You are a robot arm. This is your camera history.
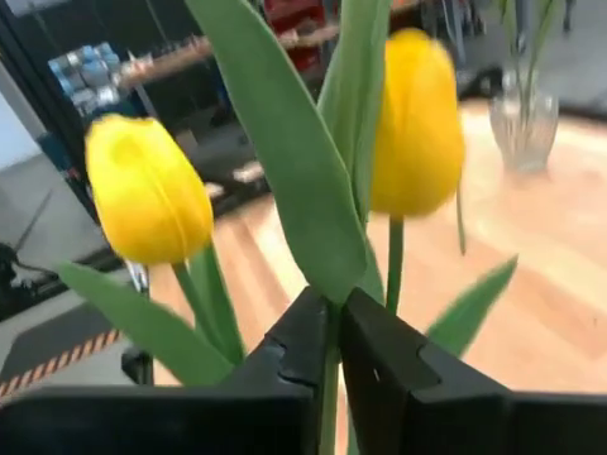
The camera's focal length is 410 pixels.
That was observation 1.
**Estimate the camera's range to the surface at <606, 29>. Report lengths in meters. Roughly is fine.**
Approx. 3.3m.

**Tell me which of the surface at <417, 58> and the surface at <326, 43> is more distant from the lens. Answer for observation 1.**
The surface at <326, 43>.

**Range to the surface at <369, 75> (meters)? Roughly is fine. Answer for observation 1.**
Approx. 0.1m.

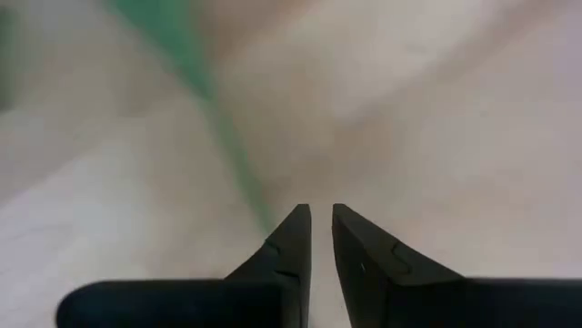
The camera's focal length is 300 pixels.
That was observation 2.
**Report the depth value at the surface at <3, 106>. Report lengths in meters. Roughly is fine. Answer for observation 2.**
Approx. 0.1m.

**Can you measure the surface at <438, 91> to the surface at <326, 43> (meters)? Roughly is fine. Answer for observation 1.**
Approx. 3.4m.

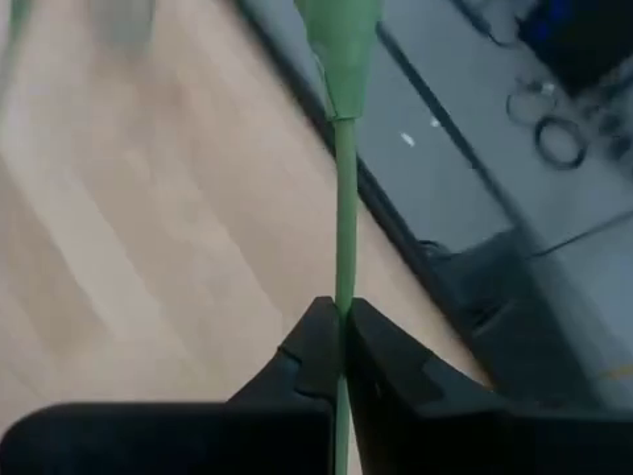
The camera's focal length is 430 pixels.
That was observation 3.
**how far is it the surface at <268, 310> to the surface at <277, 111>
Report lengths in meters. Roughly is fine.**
Approx. 0.2m.

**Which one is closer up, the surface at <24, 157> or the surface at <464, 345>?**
The surface at <24, 157>.

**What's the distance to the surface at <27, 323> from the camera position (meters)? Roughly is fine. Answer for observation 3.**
Approx. 0.3m.

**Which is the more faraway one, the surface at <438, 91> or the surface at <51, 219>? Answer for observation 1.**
The surface at <51, 219>.

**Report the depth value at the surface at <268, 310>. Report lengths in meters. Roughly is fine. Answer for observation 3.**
Approx. 0.4m.

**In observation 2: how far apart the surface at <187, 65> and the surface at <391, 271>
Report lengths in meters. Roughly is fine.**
Approx. 0.1m.

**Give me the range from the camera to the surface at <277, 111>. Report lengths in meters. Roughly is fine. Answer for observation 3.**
Approx. 0.5m.

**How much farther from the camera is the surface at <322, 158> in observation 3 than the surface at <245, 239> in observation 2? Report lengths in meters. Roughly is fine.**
0.4m.

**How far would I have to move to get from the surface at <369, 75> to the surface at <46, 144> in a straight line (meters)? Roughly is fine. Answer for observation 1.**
Approx. 2.8m.

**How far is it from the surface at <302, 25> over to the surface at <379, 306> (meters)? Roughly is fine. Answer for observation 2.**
Approx. 0.1m.

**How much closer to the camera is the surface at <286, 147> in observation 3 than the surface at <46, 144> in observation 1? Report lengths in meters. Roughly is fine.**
1.9m.

